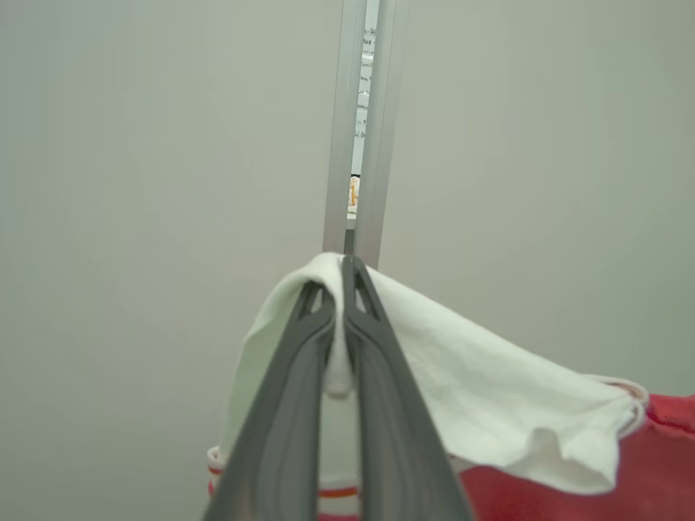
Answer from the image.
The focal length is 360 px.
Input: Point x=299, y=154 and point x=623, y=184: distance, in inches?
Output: 21.5
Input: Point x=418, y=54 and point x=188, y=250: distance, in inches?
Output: 15.0
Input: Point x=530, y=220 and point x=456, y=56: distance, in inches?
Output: 10.5
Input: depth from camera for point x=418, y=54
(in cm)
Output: 44.9
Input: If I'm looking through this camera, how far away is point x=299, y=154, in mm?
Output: 432
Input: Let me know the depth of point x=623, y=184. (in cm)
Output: 60.1
